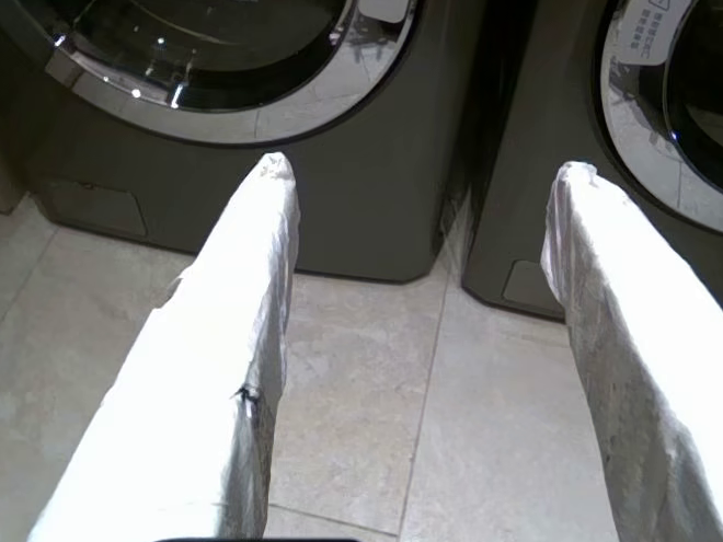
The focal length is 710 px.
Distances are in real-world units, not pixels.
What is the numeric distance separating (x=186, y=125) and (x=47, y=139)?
0.238 meters

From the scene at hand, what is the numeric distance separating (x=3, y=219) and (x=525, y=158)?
88.0 cm

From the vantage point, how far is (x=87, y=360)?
1.082m

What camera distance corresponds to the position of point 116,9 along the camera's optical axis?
0.782 metres

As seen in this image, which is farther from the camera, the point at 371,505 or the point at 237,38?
the point at 371,505

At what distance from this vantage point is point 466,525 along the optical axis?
974 mm

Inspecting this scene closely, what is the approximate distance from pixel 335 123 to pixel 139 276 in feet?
1.567

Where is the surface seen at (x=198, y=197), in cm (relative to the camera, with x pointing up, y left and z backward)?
(10.9, 24.0, -104.0)

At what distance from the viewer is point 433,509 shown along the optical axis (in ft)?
3.234

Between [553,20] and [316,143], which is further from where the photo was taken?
[316,143]

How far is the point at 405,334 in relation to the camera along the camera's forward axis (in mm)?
1132

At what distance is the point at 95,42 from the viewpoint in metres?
0.824

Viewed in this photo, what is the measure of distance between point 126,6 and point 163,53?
7.1 centimetres

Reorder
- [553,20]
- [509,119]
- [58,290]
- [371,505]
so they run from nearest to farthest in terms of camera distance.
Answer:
[553,20] → [509,119] → [371,505] → [58,290]

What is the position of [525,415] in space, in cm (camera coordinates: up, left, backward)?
(-21.2, -24.0, -106.5)

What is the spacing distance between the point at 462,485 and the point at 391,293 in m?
0.323

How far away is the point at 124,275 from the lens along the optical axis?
1165 millimetres

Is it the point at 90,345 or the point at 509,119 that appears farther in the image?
the point at 90,345

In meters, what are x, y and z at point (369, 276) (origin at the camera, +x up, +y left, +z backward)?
(-0.007, -0.011, -1.161)

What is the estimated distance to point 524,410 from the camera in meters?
1.070

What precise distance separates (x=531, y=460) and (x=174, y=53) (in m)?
0.729

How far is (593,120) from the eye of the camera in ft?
2.617

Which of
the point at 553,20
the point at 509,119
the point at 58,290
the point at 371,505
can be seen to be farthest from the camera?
the point at 58,290
